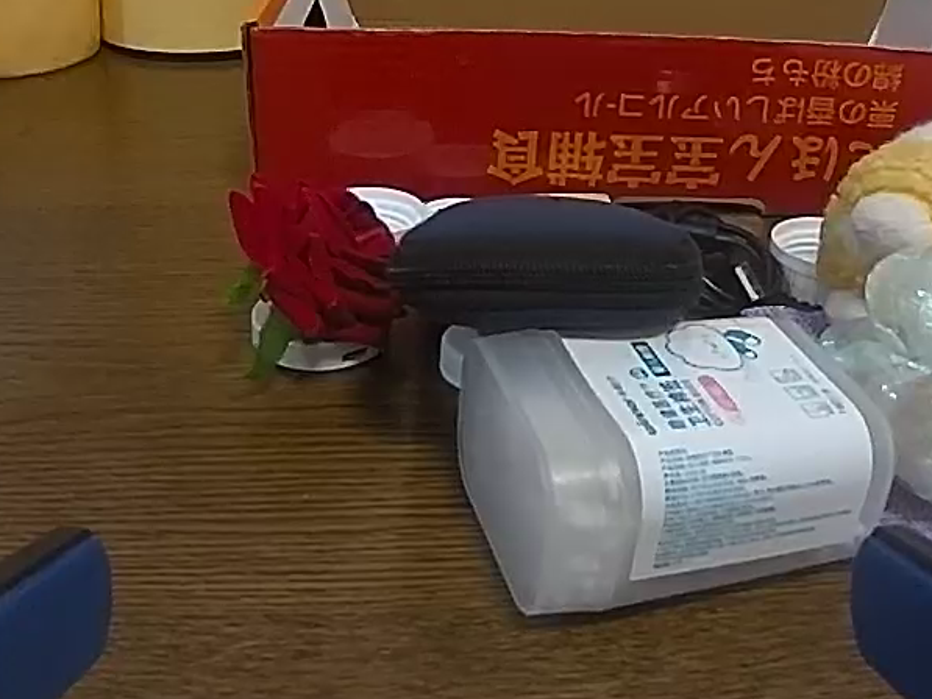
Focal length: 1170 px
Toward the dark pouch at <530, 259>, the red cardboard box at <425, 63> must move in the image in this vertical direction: down.
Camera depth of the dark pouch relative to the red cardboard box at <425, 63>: closer.
